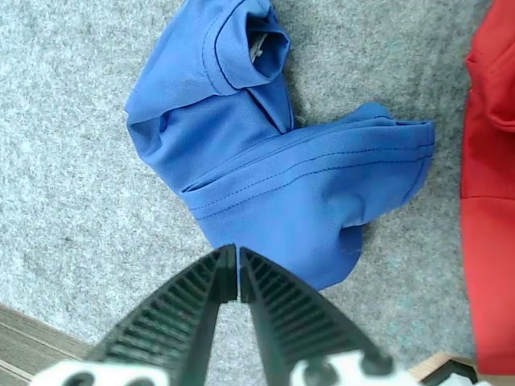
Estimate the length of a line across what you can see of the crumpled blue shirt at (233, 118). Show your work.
Physical size ≈ 16.4 cm
Edge pixels: (150, 56), (371, 220)
Size in pixels = √((371 - 150)² + (220 - 56)²) = 275 px
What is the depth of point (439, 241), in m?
0.21
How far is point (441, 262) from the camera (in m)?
0.21
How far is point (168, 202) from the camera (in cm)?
25.8
